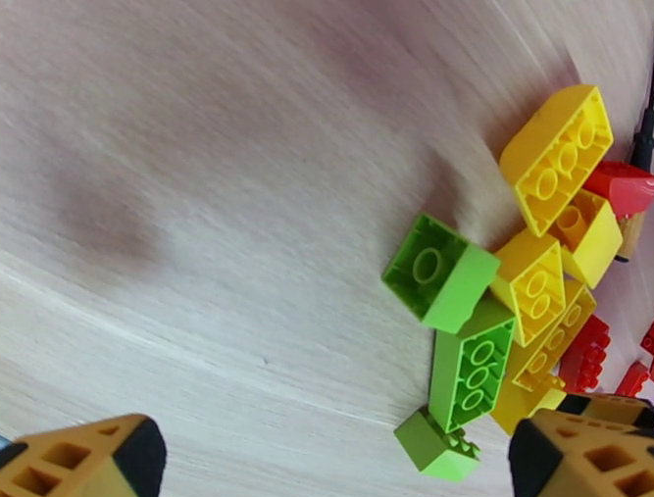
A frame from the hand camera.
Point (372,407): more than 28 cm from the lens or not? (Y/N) N.
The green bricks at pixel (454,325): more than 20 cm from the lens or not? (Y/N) N.
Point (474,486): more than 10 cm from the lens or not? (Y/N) Y.
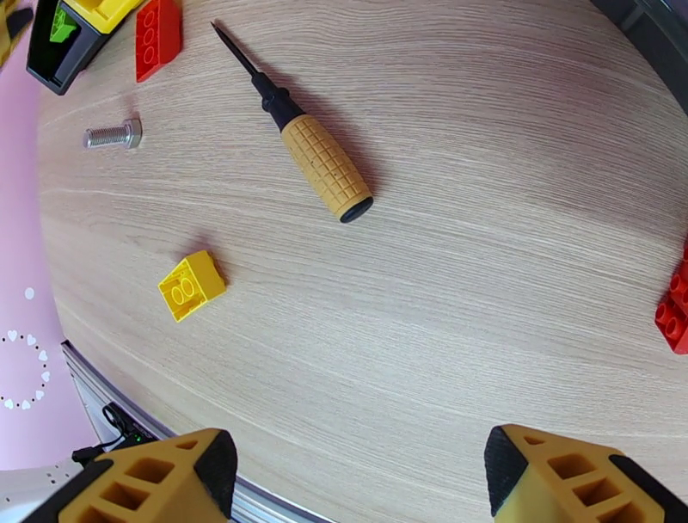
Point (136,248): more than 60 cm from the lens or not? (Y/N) N.
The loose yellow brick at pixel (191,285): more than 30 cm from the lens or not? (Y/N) N.
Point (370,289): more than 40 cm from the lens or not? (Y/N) N.
